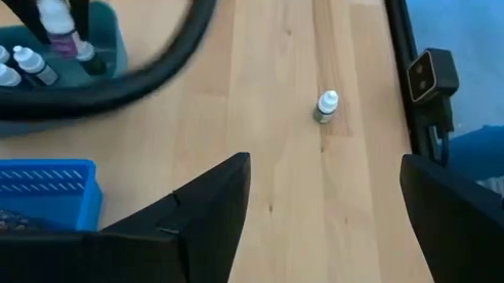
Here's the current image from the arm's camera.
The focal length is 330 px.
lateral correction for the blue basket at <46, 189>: Left.
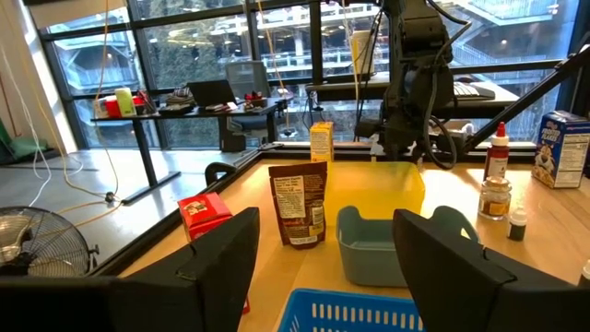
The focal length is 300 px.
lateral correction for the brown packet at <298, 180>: Left.
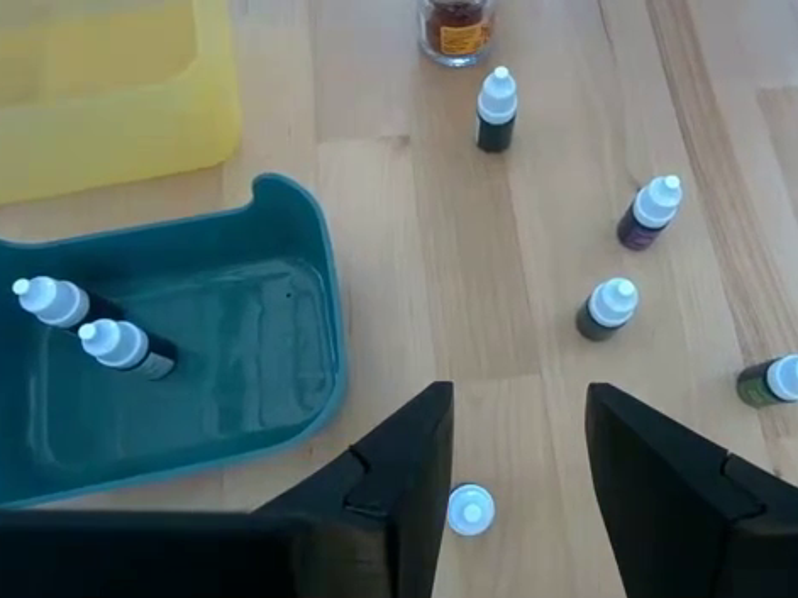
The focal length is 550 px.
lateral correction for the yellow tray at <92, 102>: Left.
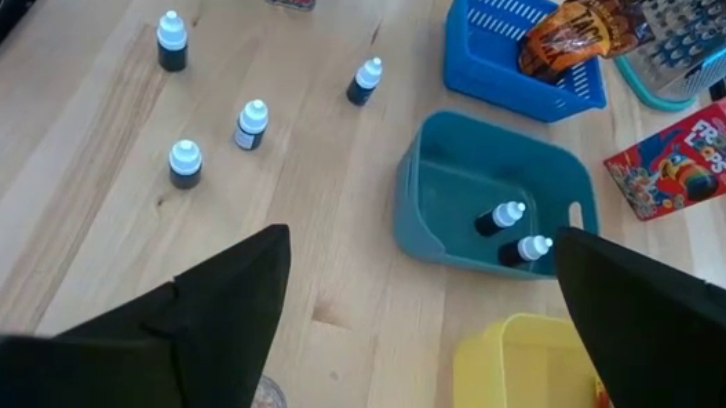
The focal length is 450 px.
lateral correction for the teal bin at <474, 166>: Right.
